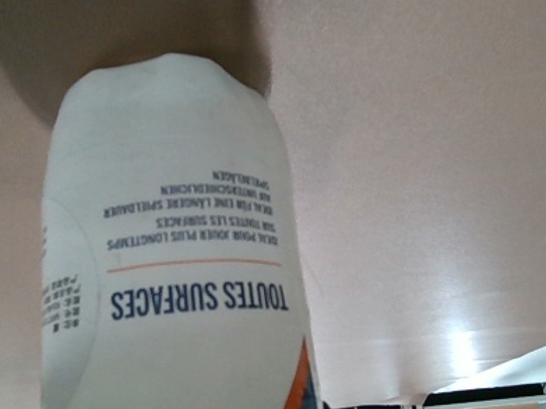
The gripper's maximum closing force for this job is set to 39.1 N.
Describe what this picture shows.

A whitish, rounded container with upside-down printed text and an orange line is seen close up against a smooth beige-pink surface with a bright reflection at the lower right.

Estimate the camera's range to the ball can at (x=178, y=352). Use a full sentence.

The ball can at (x=178, y=352) has a depth from the camera of 10.2 cm.

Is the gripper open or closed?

The gripper's fingers can't be seen clearly enough to tell whether it is open or closed.

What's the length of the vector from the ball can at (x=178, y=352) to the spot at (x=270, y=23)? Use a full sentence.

A string stretched from the ball can at (x=178, y=352) to the spot at (x=270, y=23) would measure 9.1 cm.

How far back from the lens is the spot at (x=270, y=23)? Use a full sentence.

The distance between the lens and the spot at (x=270, y=23) is 14.7 cm.

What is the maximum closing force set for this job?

39.1 N

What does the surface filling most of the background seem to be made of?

It looks like a smooth, slightly shiny material, but exactly what it is made of isn't clear.

